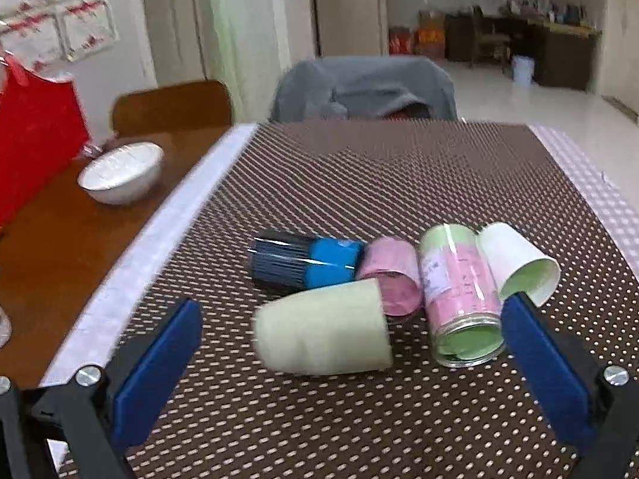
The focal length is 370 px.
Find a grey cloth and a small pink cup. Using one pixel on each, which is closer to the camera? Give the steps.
Grey cloth: pixel (364, 90), depth ~ 97.8 cm
Small pink cup: pixel (391, 275), depth ~ 31.4 cm
Comparison: 31.4 < 97.8
Closer: small pink cup
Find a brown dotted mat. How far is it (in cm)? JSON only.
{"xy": [377, 437], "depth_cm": 24.3}
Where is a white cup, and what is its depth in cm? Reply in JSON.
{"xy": [518, 264], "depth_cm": 31.2}
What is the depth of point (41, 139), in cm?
62.6
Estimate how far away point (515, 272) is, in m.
0.319
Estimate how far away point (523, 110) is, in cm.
286.9
